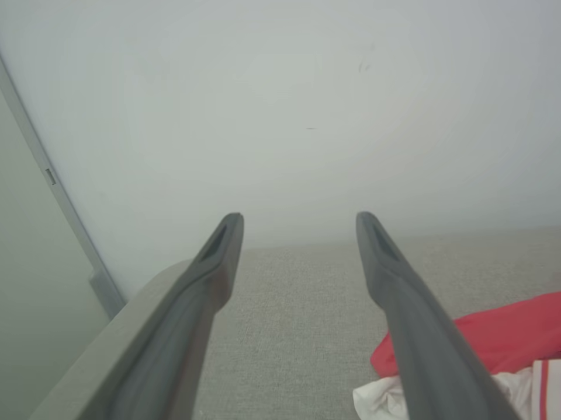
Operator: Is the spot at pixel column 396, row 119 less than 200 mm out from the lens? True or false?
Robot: False
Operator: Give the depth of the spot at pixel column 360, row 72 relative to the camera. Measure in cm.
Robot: It's about 47.6 cm away.
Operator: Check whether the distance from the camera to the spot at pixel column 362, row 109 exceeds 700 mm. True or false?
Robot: False
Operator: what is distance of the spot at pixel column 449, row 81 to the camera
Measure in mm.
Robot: About 451 mm from the camera.
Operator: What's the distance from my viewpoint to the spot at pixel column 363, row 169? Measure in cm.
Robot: 55.0 cm or so.
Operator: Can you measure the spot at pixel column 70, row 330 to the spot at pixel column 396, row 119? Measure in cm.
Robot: The distance is about 86.7 cm.
